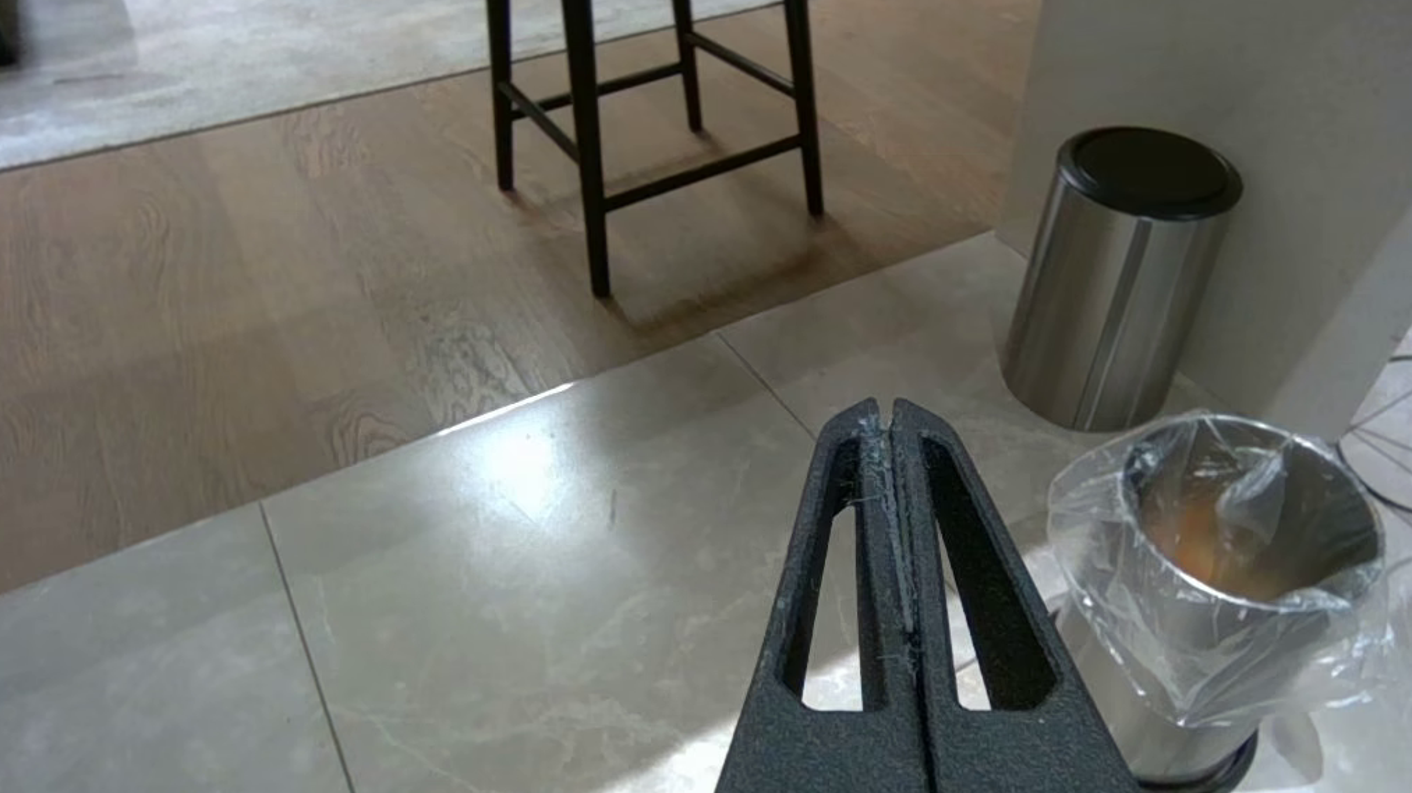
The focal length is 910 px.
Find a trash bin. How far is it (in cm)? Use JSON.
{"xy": [1145, 193], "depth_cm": 97.3}
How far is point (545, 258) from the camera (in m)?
1.437
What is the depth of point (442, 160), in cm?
165.3
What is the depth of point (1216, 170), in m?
1.009
